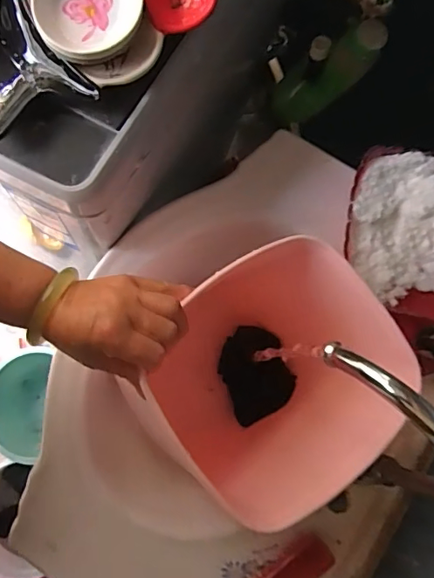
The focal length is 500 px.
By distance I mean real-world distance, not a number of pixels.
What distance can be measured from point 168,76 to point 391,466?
0.438m

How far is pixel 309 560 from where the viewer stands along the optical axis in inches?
23.76

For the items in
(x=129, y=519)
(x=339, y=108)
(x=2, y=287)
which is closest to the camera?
(x=2, y=287)

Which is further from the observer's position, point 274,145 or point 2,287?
point 274,145

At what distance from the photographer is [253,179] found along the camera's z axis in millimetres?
657

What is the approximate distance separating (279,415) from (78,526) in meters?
0.265

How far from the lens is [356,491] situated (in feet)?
2.069

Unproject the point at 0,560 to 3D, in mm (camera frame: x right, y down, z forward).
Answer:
(-447, 545, 1031)

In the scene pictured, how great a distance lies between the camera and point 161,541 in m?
0.593

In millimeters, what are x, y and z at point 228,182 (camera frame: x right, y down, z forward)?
(10, -141, 649)

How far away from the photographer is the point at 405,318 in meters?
0.625

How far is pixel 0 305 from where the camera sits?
0.391 metres

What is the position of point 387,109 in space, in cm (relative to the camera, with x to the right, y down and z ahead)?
(32.4, -36.1, 103.5)

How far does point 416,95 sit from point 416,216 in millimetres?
454

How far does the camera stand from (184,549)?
0.594 m

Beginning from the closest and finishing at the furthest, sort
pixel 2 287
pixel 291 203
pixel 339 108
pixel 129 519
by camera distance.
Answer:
pixel 2 287 < pixel 129 519 < pixel 291 203 < pixel 339 108

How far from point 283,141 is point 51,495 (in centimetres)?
51.4

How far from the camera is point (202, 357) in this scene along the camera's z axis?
0.693 metres

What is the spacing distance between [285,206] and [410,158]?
0.150m

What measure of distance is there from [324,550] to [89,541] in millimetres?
253

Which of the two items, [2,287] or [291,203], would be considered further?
[291,203]

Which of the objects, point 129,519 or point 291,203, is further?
point 291,203

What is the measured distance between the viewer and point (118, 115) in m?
0.413
